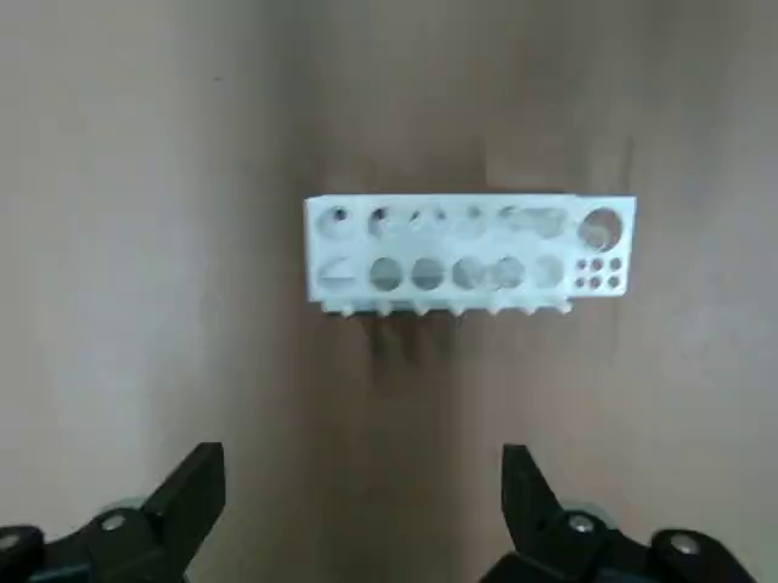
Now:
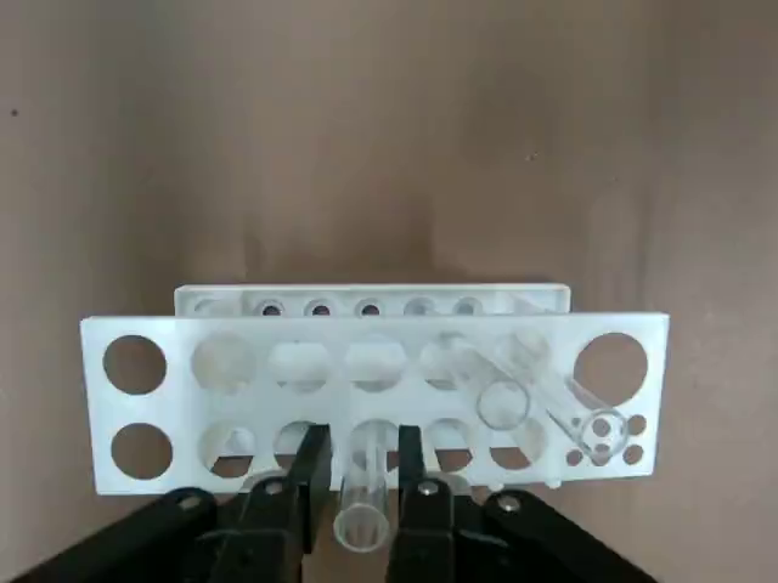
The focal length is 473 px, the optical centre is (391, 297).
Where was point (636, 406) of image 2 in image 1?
[615, 252]
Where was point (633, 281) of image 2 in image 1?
[619, 193]
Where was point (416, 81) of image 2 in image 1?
[477, 58]
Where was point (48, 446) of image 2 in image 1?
[230, 306]
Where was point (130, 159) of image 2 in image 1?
[290, 111]
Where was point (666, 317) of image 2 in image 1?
[635, 199]
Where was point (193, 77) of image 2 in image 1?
[332, 55]
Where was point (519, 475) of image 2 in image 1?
[548, 291]
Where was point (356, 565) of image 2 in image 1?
[430, 390]
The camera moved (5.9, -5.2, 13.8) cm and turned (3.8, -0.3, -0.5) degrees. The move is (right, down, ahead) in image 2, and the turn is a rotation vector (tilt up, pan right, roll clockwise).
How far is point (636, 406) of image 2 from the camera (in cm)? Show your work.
Match in image 1: (615, 252)
Lens distortion: small
Without the rotation = (615, 252) rotated by (-3.8, 0.3, 0.5) degrees = (617, 285)
Shift in y = 285 - 406 = -121 px
Pixels from centre = 285 - 297 = -12 px
Depth = (focal length × move down - pixels from centre × move ahead) / shift = (473 × (-5.2) - (-12) × 13.8) / (-121) = (-2459.6 - (-165.6)) / (-121) = -2294 / (-121) = 19.0 cm
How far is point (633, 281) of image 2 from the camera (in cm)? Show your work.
Match in image 1: (619, 193)
Lens distortion: small
Without the rotation = (619, 193) rotated by (-3.8, 0.3, 0.5) degrees = (620, 227)
Shift in y = 227 - 281 = -54 px
Pixels from centre = 227 - 297 = -70 px
Depth = (focal length × move down - pixels from centre × move ahead) / shift = (473 × (-5.2) - (-70) × 13.8) / (-54) = (-2459.6 - (-966)) / (-54) = -1493.6 / (-54) = 27.7 cm
